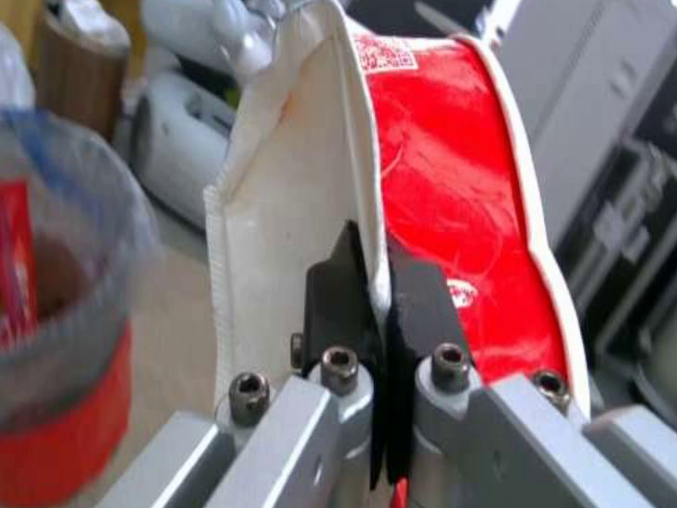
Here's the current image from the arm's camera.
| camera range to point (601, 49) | 4.9 ft |
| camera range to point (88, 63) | 3.8 ft |
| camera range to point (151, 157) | 3.9 ft |
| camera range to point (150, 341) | 2.9 ft |
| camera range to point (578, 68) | 5.0 ft |
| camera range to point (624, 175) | 6.0 ft |
